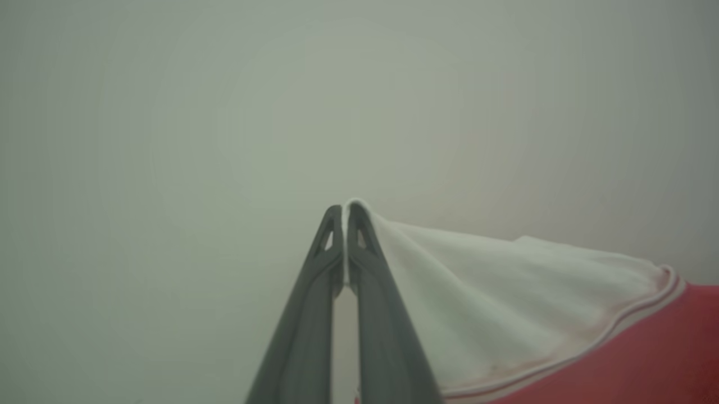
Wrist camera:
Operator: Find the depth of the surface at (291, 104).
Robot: 15 in
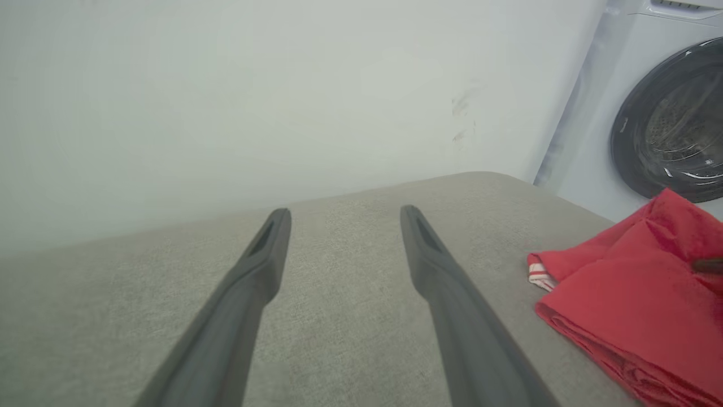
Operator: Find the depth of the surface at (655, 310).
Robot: 8 in
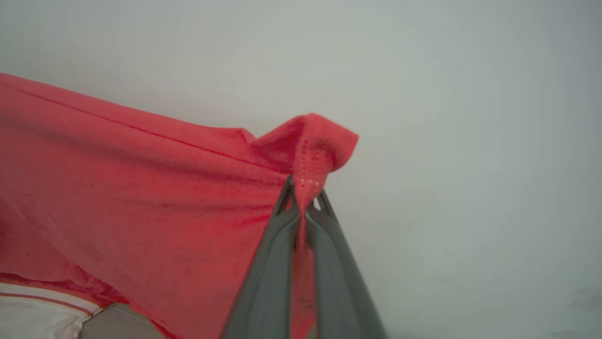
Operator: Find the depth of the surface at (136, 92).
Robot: 10 in
